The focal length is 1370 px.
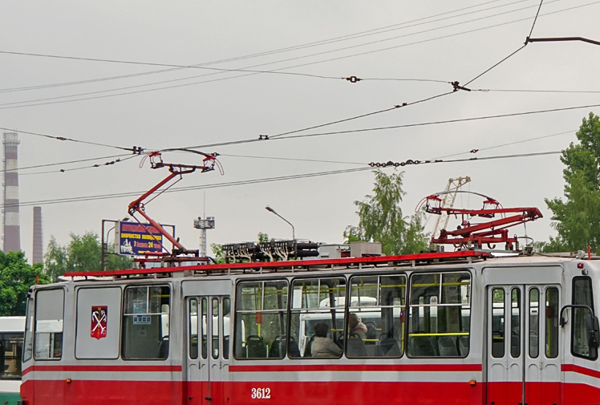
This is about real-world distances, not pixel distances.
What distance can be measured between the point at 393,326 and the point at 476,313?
1.44 metres

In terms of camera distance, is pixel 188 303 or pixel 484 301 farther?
pixel 188 303

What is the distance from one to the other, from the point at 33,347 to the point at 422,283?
8.56 m

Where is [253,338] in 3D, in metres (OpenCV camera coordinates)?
(-0.71, 2.10, 21.12)

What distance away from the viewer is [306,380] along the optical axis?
20.2 m

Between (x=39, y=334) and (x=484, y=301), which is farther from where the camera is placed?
(x=39, y=334)

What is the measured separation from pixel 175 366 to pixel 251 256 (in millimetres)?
2133

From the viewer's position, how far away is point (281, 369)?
2060 cm

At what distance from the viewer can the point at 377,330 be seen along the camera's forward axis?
1952 centimetres

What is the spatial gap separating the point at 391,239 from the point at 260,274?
44067mm

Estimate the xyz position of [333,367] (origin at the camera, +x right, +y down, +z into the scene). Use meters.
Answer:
(0.49, 2.41, 19.93)

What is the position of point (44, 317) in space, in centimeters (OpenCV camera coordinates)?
(-450, 202, 2436)

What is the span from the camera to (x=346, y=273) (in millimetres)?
20008

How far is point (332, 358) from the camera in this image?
19958 mm

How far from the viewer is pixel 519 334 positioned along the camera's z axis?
1800 cm

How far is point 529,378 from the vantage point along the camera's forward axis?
17.8 meters

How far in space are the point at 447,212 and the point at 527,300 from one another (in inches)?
96.0

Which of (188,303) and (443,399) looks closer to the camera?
(443,399)

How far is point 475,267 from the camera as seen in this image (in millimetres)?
18493

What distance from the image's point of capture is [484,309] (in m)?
18.3

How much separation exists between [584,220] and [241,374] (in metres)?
37.3
